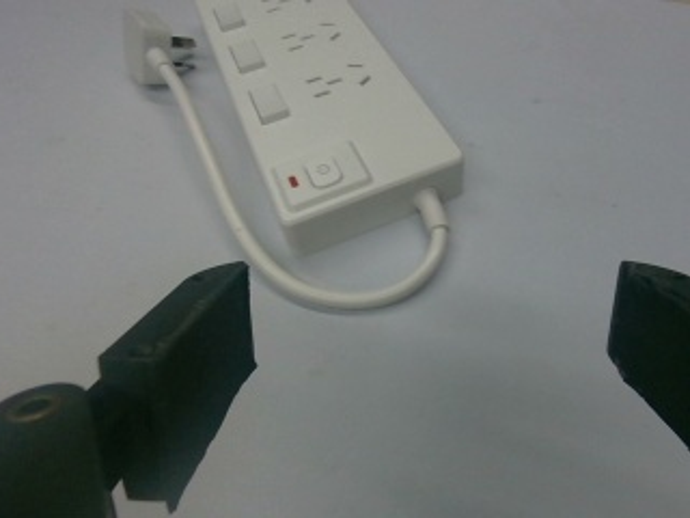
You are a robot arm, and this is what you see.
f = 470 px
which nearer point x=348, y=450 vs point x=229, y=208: point x=348, y=450
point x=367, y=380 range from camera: 17.9cm
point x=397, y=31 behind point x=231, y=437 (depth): 12.8cm
